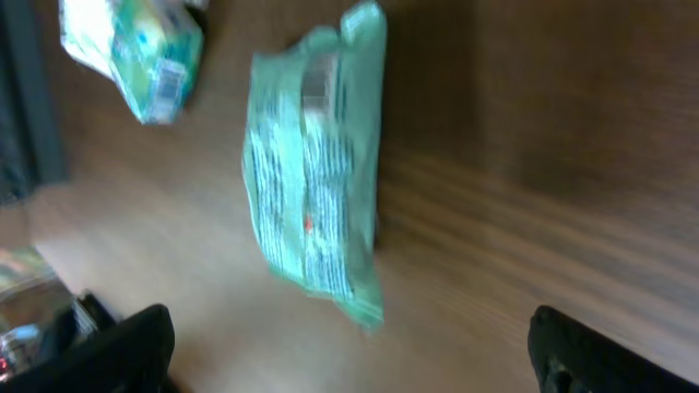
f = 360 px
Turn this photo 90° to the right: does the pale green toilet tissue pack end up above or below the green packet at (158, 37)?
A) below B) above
A)
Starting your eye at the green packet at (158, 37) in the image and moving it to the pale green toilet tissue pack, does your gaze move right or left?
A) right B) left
A)
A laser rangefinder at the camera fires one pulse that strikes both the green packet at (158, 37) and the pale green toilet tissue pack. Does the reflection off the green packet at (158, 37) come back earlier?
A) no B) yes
A)
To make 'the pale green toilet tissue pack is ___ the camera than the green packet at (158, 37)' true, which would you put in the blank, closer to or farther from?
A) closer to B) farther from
A)
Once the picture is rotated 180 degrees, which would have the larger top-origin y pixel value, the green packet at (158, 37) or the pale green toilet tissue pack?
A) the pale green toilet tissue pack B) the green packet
B)
